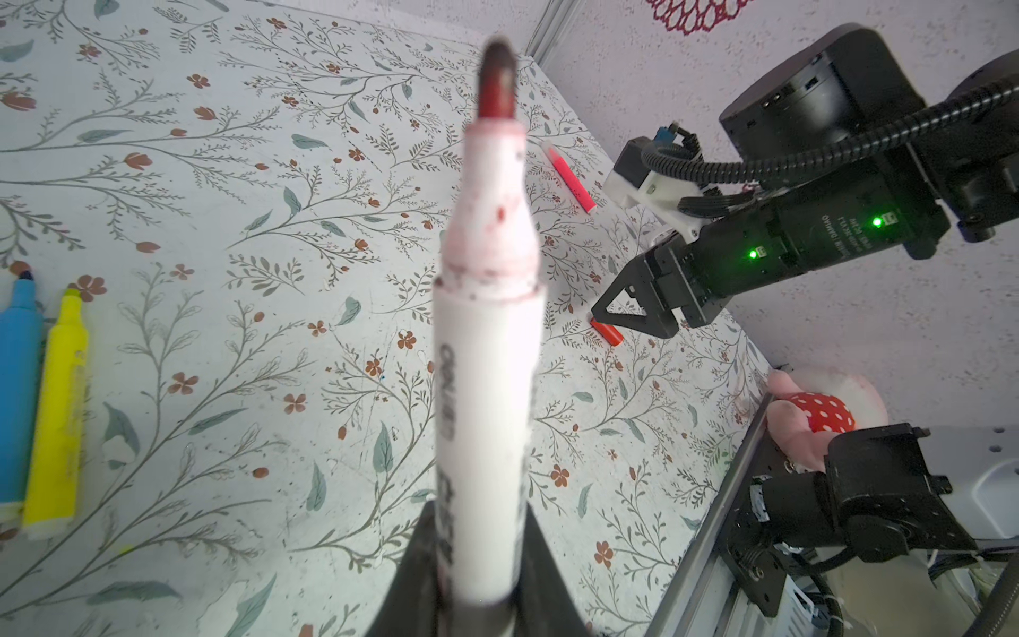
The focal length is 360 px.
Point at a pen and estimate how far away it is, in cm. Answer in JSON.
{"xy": [489, 341], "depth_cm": 4.5}
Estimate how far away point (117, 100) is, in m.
0.281
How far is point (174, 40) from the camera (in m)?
0.334
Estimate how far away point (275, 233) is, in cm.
28.9
